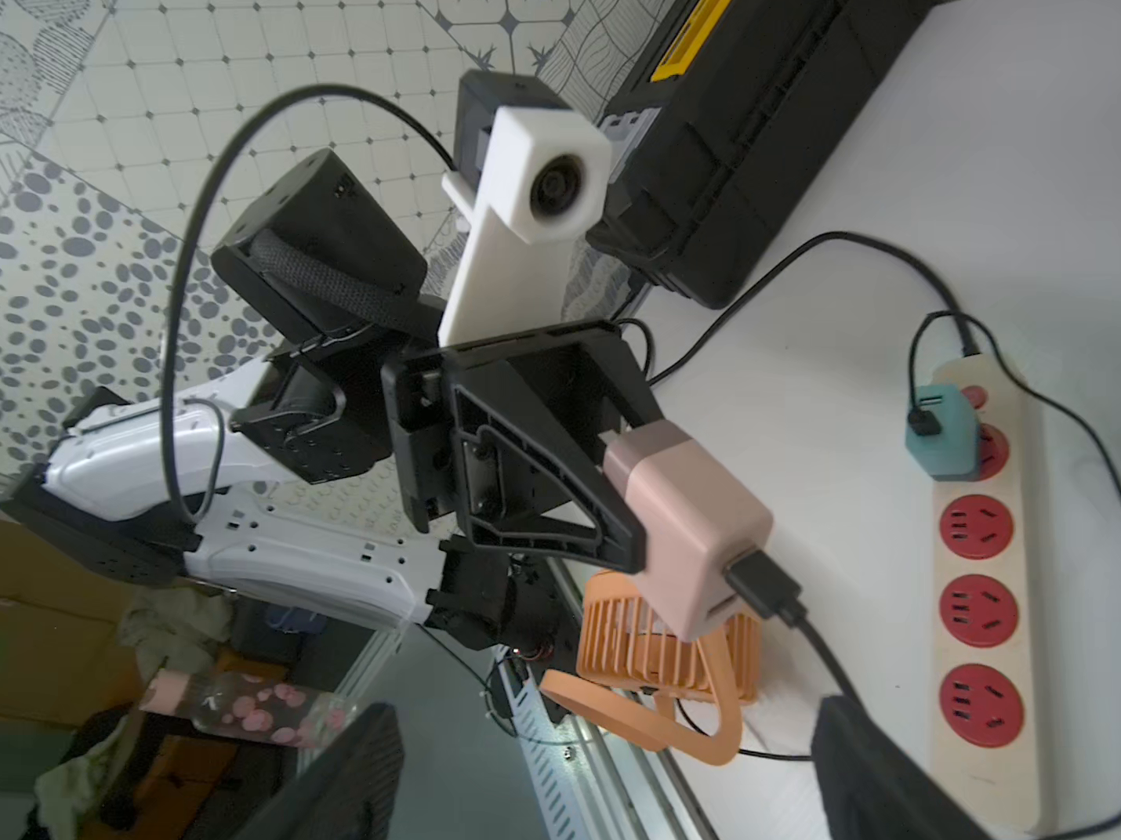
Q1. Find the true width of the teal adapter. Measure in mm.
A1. 43 mm

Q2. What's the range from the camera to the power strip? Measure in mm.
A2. 260 mm

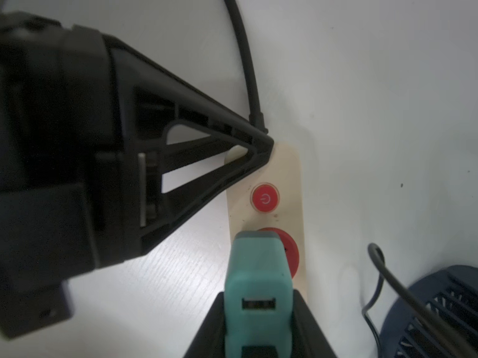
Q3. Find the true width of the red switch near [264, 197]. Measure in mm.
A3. 16 mm

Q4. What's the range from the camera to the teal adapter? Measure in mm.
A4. 74 mm

